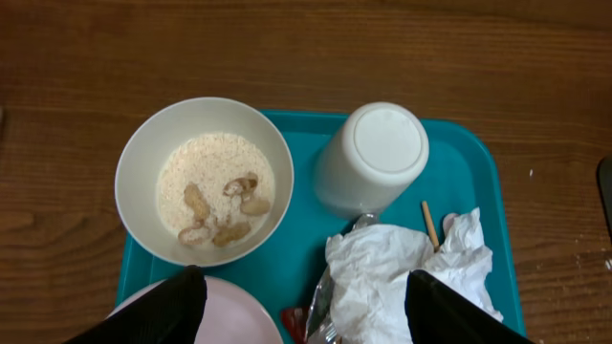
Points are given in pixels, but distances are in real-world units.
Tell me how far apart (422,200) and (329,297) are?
126 mm

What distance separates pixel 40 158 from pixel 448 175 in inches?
13.74

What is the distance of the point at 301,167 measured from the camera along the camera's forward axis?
0.272 meters

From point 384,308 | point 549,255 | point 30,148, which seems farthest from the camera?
point 549,255

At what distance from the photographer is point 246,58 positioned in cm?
30.1

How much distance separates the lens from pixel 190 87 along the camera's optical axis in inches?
11.25

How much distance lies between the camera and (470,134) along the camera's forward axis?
0.280m

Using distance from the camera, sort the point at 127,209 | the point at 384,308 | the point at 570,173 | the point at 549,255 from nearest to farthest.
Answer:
the point at 384,308 → the point at 127,209 → the point at 549,255 → the point at 570,173

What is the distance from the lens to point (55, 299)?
0.736ft

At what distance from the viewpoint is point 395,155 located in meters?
0.192

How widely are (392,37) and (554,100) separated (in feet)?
0.608

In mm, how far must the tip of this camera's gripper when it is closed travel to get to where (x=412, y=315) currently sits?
34

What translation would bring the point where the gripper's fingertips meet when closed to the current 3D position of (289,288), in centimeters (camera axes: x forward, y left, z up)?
(14.6, 1.3, -5.6)

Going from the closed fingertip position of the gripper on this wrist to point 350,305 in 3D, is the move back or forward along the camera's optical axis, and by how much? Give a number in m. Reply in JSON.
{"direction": "forward", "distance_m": 0.088}

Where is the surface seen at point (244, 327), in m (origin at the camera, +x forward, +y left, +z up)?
(0.214, 0.043, -0.107)

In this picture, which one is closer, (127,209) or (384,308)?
(384,308)

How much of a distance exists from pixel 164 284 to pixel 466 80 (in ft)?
1.116

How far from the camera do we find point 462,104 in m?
0.312

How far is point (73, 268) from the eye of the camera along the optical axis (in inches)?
9.10

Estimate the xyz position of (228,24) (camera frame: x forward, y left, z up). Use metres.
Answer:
(0.310, 0.079, 0.149)

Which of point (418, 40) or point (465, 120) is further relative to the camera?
point (418, 40)

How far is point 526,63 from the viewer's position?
33.8 cm

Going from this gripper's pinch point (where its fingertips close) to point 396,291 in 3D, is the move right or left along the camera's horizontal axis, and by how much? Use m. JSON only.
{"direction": "right", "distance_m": 0.054}

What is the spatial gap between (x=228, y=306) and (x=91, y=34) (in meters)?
0.279

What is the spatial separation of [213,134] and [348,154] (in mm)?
126

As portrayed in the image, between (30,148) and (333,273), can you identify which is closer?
(333,273)

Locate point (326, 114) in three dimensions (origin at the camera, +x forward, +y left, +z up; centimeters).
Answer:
(27.3, -1.7, 5.1)
